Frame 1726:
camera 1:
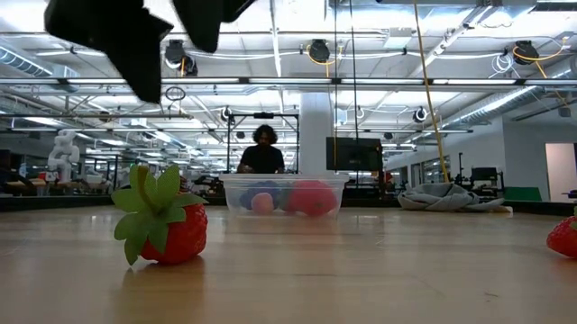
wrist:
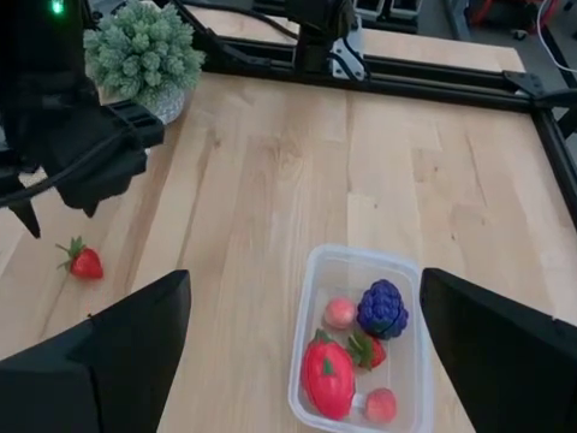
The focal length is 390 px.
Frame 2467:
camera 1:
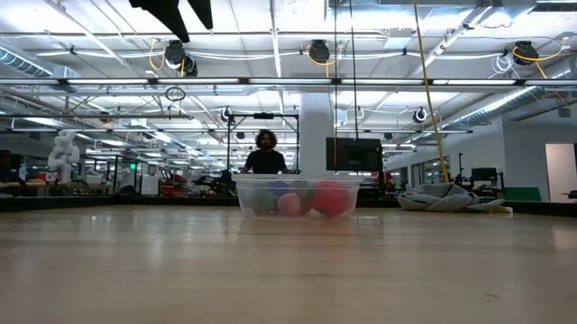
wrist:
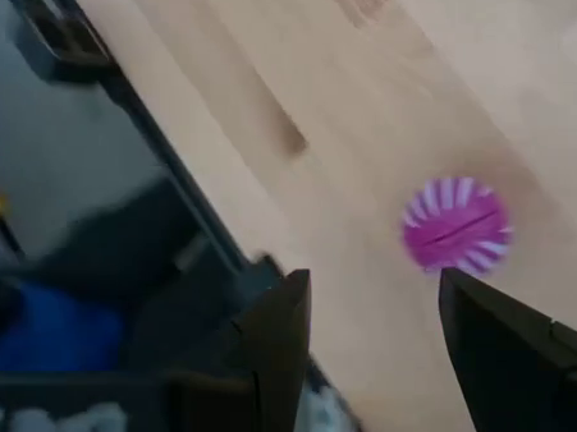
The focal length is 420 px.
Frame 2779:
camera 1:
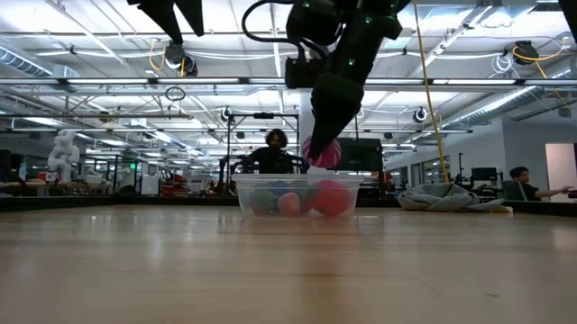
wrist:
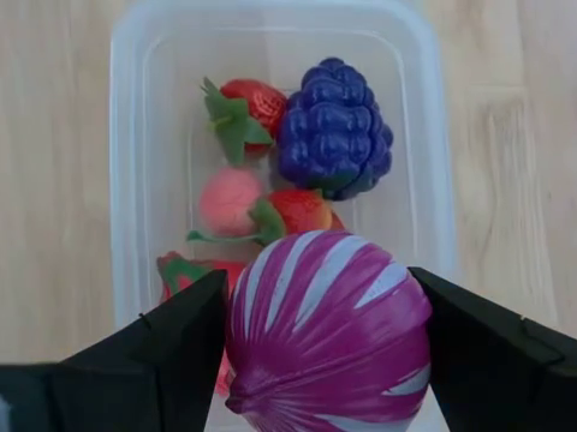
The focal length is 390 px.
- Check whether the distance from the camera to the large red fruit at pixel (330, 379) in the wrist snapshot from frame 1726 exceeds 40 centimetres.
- No.
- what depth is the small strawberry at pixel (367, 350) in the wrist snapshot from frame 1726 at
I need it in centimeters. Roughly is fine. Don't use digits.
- Thirty-seven centimetres.
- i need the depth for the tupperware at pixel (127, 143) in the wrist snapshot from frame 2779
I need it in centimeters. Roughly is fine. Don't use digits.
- Eighteen centimetres.
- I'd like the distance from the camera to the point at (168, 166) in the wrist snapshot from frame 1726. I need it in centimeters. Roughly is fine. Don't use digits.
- Fifty-one centimetres.
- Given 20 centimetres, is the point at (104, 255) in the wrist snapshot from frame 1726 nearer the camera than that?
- No.
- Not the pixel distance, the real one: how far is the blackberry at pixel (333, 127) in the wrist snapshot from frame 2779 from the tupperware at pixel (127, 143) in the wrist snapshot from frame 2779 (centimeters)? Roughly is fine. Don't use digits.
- Ten centimetres.
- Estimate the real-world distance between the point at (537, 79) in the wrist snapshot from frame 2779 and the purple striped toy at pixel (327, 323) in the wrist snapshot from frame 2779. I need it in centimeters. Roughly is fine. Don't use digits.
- Twenty-one centimetres.
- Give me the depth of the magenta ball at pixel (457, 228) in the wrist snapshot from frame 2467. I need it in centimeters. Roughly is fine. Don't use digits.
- Nineteen centimetres.
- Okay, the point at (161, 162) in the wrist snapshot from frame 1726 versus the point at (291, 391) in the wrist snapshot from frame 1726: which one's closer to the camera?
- The point at (291, 391) in the wrist snapshot from frame 1726.
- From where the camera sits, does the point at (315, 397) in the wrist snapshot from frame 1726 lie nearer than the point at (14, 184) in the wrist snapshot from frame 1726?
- No.
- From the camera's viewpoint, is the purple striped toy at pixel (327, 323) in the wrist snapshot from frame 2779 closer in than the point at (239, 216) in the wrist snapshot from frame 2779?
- Yes.
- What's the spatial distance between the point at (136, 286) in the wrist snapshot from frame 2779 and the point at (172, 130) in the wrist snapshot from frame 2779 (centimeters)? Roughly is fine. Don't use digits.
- Eight centimetres.
